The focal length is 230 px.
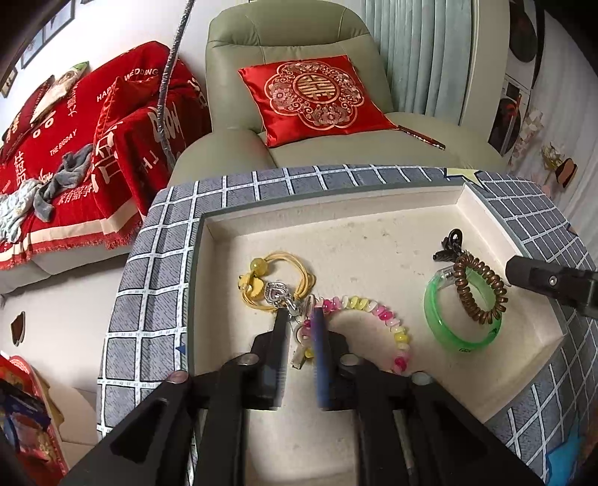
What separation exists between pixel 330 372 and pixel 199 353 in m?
0.088

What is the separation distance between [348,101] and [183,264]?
67.7 centimetres

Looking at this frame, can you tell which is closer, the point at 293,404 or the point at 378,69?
the point at 293,404

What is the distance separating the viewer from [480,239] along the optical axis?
0.202m

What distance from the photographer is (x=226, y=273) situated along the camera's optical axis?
18.2 centimetres

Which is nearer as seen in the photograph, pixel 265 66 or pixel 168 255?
pixel 168 255

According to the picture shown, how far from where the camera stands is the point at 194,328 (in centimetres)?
12.7

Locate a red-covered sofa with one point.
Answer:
(75, 149)

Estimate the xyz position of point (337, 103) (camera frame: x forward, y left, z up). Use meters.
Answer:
(0.582, -0.109, 0.459)

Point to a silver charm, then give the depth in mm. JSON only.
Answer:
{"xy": [278, 294], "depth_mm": 161}

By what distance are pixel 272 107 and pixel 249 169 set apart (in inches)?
12.26

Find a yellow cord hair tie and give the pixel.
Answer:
(287, 261)

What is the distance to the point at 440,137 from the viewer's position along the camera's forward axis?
56.9 centimetres

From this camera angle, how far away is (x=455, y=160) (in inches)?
19.22

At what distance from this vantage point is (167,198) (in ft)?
0.850

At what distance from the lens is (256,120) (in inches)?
27.85

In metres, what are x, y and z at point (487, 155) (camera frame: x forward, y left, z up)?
(0.484, -0.570, 0.307)

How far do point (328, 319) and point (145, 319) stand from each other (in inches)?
6.01

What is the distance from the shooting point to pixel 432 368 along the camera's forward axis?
0.126m

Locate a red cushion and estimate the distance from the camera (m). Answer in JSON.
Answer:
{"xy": [314, 97], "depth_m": 0.569}

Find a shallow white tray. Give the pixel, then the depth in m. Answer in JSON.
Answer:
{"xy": [336, 232], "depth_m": 0.207}

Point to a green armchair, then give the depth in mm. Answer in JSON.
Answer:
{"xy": [318, 149], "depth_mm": 540}

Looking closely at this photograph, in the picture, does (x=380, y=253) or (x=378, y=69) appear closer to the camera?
(x=380, y=253)
